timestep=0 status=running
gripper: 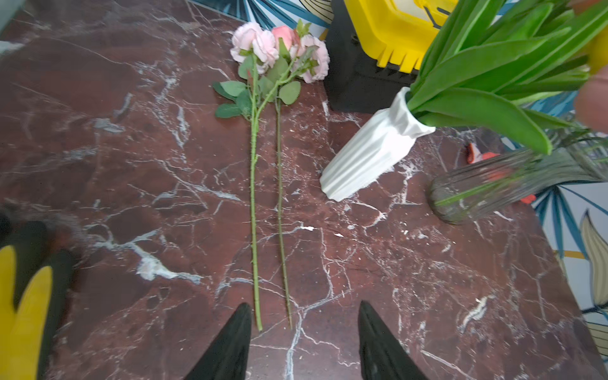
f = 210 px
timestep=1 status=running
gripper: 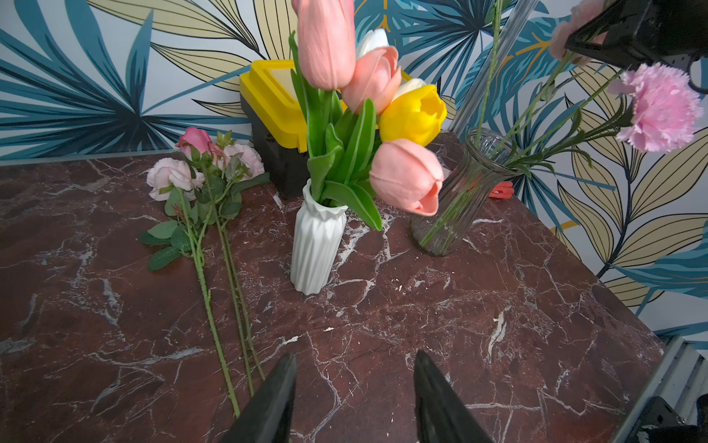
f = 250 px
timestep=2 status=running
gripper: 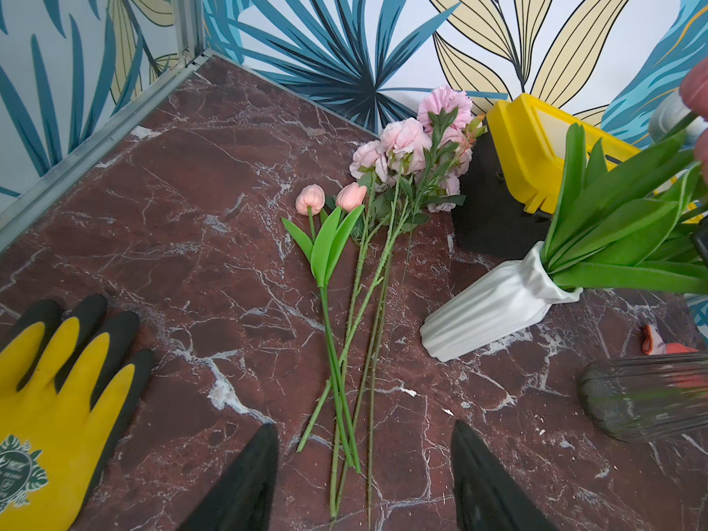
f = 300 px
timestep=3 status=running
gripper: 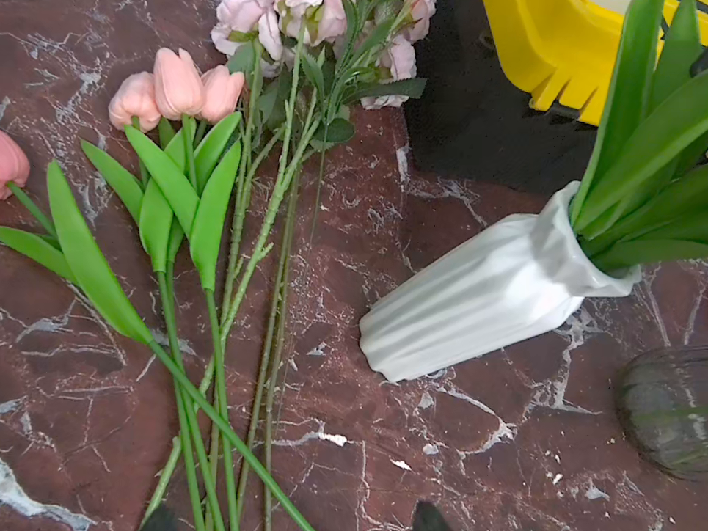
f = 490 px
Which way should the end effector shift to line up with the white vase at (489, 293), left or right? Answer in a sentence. In the photo, the white vase at (489, 293) is found to the right of the gripper.
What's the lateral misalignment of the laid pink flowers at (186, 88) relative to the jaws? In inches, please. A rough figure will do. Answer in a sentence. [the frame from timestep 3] For the fingers to line up with the laid pink flowers at (186, 88), the hand should shift 3 in left.
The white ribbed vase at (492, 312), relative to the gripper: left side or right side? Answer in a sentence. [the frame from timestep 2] The white ribbed vase at (492, 312) lies to the gripper's right.
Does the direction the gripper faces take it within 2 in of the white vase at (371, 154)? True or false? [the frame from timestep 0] false
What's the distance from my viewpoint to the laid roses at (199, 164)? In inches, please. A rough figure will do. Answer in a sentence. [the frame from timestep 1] Relative to the camera, the laid roses at (199, 164) sit at a depth of 16 in.
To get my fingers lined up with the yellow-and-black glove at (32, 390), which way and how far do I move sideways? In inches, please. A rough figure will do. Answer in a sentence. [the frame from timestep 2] The sideways correction needed to align the end effector with the yellow-and-black glove at (32, 390) is 10 in left.
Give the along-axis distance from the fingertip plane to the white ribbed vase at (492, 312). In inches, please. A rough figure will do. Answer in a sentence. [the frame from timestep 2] The fingertips would come level with the white ribbed vase at (492, 312) after a forward move of 7 in.
